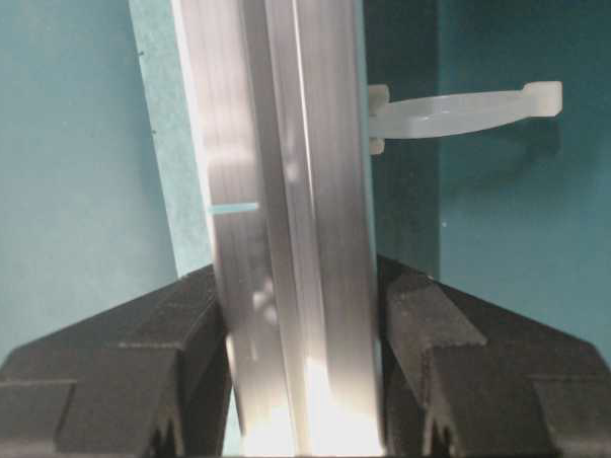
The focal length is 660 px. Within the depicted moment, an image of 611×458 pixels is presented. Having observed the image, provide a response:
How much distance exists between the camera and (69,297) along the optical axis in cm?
19.4

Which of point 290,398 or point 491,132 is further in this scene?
point 491,132

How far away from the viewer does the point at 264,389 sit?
0.130 metres

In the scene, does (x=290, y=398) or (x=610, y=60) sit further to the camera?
(x=610, y=60)

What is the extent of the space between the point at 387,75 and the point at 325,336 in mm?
77

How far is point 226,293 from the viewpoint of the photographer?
0.125m

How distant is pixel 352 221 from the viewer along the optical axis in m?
0.119

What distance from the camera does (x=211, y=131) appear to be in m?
0.115

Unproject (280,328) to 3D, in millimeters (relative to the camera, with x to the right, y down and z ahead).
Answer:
(-5, 19, 127)

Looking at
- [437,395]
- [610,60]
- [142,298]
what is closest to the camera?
[437,395]

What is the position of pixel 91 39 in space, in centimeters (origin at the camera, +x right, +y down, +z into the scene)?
(-5.4, -4.8, 16.6)

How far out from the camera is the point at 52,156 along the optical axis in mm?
178

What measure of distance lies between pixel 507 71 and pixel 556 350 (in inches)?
4.03

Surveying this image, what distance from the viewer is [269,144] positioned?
4.57 inches

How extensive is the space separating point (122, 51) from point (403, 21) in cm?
7.1

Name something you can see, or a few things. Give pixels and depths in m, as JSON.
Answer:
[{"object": "rail", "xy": [284, 185], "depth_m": 0.118}]

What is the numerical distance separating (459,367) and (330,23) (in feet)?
0.195

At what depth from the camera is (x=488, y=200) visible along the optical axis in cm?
18.5
